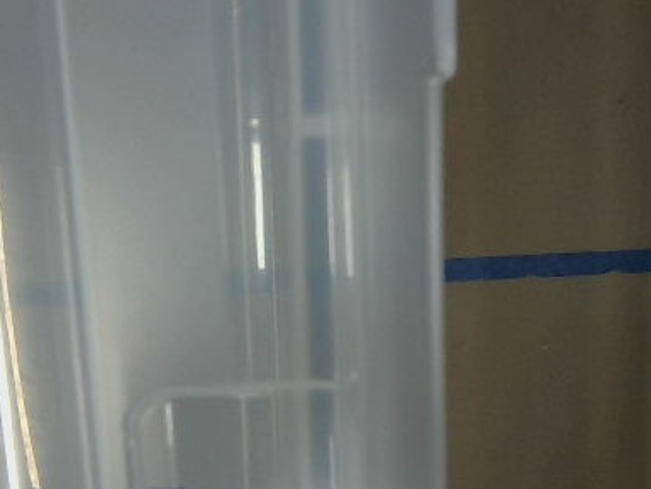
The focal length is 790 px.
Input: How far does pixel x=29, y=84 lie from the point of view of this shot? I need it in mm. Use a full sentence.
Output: Pixel x=29, y=84 has a depth from the camera of 303 mm.
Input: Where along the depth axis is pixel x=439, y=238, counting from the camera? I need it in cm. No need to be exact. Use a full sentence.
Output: Pixel x=439, y=238 has a depth from the camera of 32 cm.
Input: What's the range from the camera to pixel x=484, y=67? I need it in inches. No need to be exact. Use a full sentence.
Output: Pixel x=484, y=67 appears at a camera distance of 12 in.
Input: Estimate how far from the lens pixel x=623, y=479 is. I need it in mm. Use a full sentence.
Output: Relative to the camera, pixel x=623, y=479 sits at a depth of 341 mm.
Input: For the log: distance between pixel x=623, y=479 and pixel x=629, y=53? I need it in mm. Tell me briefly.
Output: Straight-line distance, pixel x=623, y=479 to pixel x=629, y=53: 182 mm.
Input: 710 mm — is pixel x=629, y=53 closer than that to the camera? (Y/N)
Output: Y
